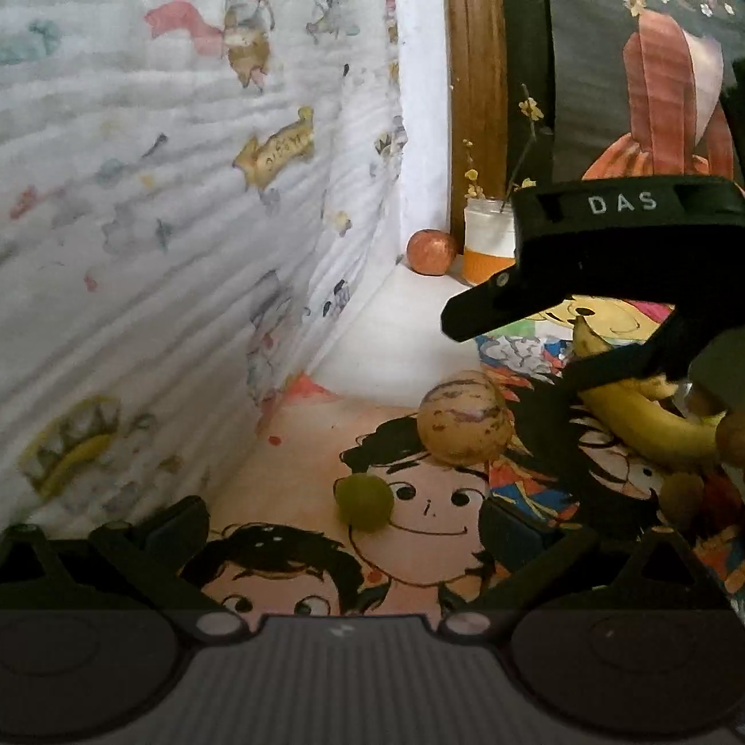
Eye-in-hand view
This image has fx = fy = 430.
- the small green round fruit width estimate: 26 mm
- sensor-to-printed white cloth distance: 92 mm
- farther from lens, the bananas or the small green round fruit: the bananas
